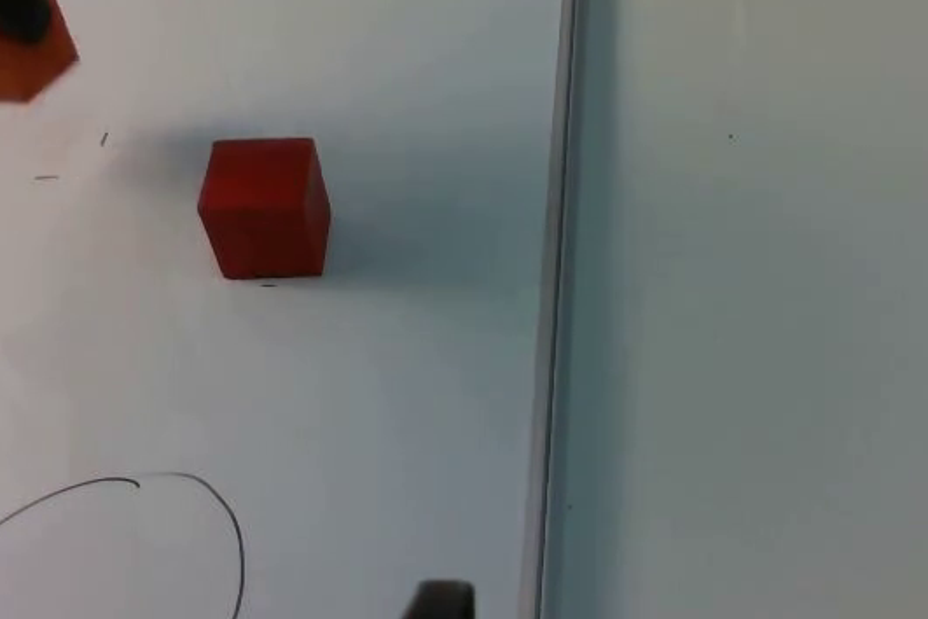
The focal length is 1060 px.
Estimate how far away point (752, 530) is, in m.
0.434
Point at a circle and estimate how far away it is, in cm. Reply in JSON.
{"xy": [100, 614], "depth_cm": 42.7}
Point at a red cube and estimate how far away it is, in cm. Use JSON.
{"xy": [264, 208], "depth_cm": 50.3}
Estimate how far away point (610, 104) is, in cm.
62.9
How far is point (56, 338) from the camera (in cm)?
52.8
